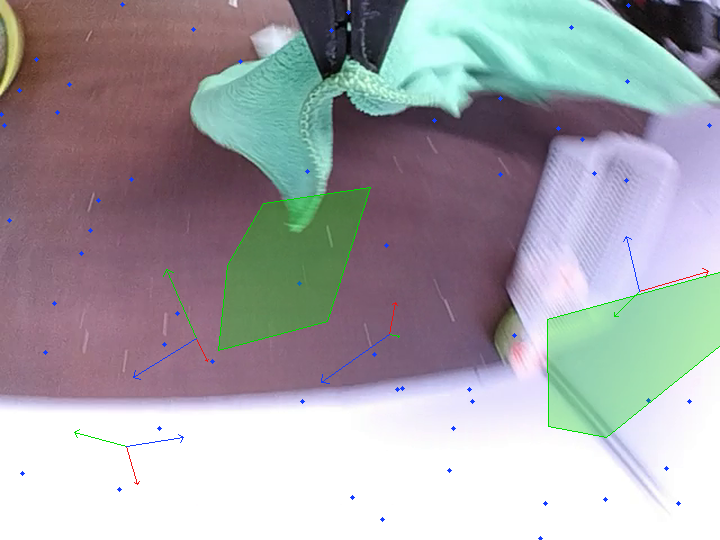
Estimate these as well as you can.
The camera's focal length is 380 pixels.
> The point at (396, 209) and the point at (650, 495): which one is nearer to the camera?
point at (396, 209)
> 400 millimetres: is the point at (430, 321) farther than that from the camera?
yes
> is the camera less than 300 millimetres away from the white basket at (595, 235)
no
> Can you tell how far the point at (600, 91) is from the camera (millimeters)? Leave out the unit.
279
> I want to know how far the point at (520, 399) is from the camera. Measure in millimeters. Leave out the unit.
742
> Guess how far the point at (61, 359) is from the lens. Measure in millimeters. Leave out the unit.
392
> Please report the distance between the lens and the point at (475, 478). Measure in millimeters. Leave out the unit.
551
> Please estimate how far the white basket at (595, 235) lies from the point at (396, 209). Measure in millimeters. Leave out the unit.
441
